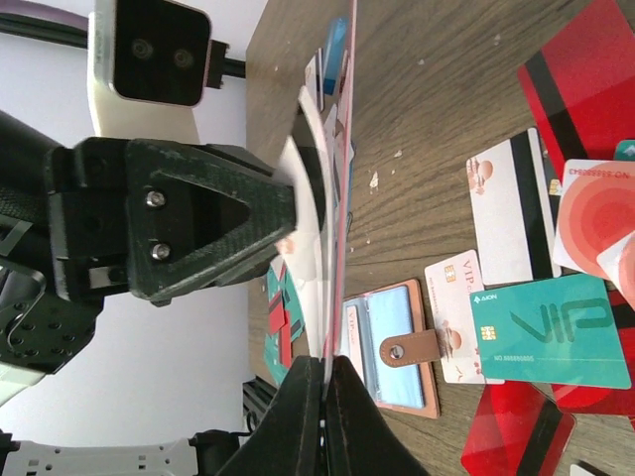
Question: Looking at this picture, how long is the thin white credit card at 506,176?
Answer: 0.084 m

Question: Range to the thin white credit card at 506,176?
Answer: 0.235 m

